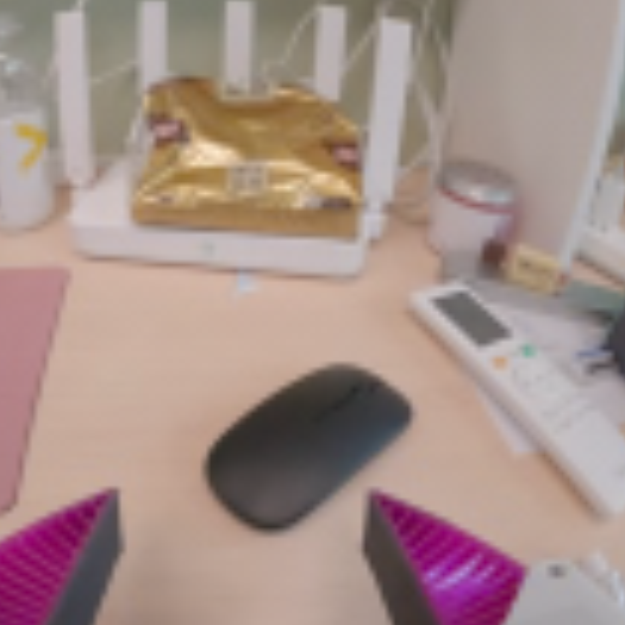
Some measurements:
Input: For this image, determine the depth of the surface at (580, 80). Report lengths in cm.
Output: 32.5 centimetres.
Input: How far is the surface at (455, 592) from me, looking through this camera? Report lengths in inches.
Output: 4.1 inches.
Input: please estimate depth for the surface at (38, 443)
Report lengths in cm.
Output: 23.0 centimetres.
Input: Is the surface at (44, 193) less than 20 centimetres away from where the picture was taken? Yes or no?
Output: No.
